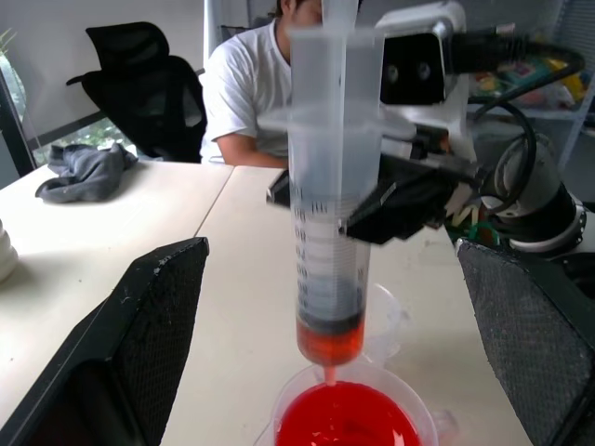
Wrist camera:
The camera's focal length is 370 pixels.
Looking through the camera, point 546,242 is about 30.9 centimeters away.
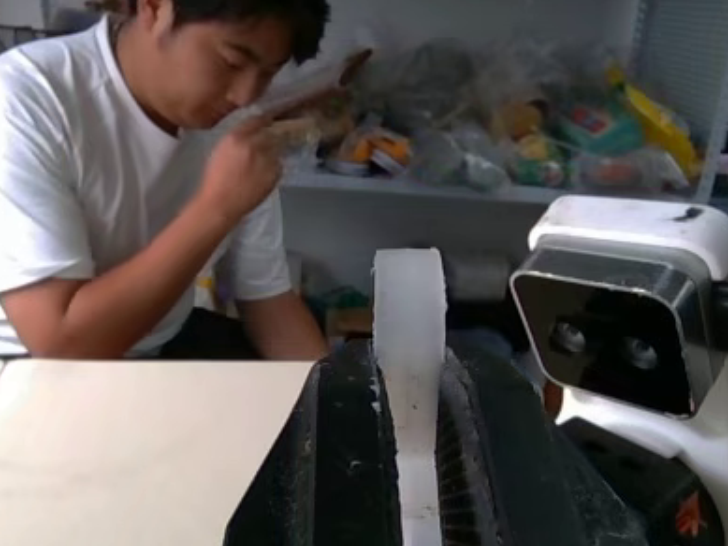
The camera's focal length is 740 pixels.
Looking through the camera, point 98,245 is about 83.7 centimeters away.
